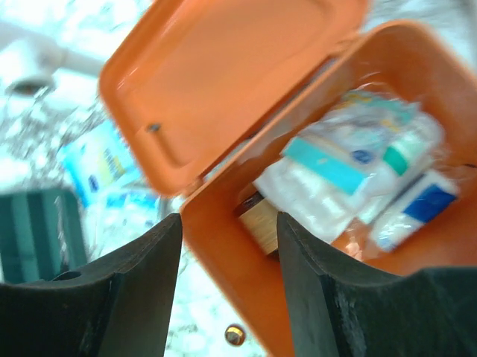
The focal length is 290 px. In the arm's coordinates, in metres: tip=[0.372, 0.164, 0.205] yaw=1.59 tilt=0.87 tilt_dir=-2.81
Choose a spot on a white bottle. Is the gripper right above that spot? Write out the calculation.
White bottle: at (434, 191)
Spot straight below the gripper: (283, 193)
Gap right in the image ~ 0.127 m
Gap up in the image ~ 0.003 m
Image right, in the arm's axes = (cos(yaw), sin(yaw)) = (cos(1.59), sin(1.59)) = (-0.019, 1.000)
Image up, in the arm's axes = (-sin(yaw), cos(yaw)) = (-1.000, -0.019)
Move = gap right * image right + gap up * image up = 0.127 * (-0.019, 1.000) + 0.003 * (-1.000, -0.019) = (-0.005, 0.127) m
New position = tip + move = (0.372, 0.164) + (-0.005, 0.127) = (0.367, 0.291) m
Length of the move = sqrt((-0.005)**2 + 0.127**2) = 0.127 m
Lined up (within 0.02 m)? 0.127 >= 0.02, so no
